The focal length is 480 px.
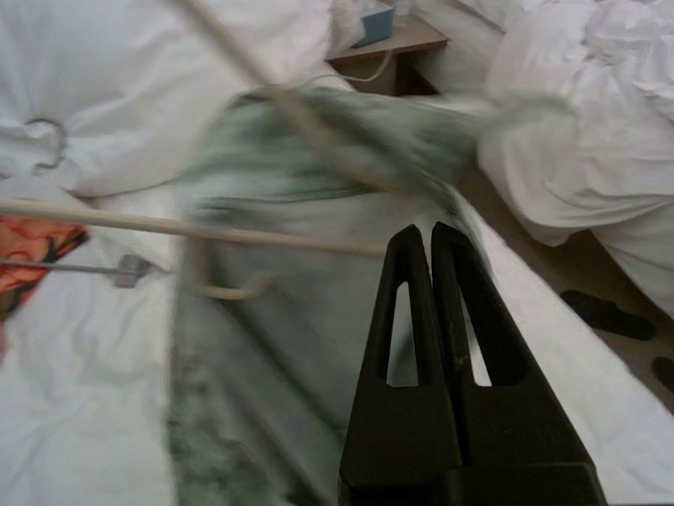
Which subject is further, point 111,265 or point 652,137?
point 652,137

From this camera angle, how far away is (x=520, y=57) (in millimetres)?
1195

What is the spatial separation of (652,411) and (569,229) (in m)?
0.637

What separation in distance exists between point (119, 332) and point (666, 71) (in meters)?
1.172

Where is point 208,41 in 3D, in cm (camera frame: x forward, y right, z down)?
(84.5, -21.5, -35.8)

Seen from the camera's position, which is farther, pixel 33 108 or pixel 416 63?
pixel 416 63

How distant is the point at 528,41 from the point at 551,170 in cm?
35.2

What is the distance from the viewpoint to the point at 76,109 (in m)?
0.788

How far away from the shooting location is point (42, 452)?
55.1 centimetres

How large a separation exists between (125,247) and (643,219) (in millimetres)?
1031

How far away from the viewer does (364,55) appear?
55.50 inches

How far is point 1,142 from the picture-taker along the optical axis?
0.776 meters

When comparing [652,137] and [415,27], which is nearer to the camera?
[652,137]

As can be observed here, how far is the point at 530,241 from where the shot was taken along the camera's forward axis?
1.539m

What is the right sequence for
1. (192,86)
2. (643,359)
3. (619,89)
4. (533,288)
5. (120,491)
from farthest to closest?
1. (643,359)
2. (619,89)
3. (192,86)
4. (533,288)
5. (120,491)

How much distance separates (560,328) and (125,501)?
0.571 m

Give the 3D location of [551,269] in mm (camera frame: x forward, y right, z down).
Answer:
(1457, 680, 52)

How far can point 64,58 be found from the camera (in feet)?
2.496

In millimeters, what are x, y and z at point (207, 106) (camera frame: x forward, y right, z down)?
(852, -219, -250)

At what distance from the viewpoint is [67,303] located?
700mm

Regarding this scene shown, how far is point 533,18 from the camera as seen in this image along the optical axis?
122.6 centimetres

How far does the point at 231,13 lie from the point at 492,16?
853 mm

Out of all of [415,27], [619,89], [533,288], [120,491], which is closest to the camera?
[120,491]
